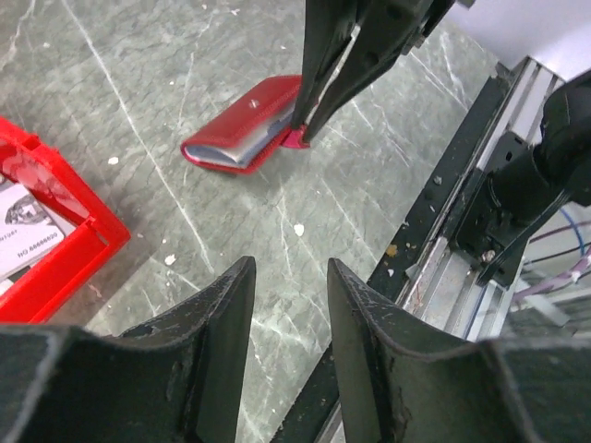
How far from the camera would you say the spot at x=268, y=361 is? Answer: 25.7 centimetres
Could you estimate how far the spot at x=98, y=390 is from the camera? Answer: 4.1 centimetres
Quick one: depth of the spot at x=464, y=103? Answer: 44.6 centimetres
How far are the spot at x=531, y=75 and the spot at x=464, y=103 from each other? Answer: 16.4 centimetres
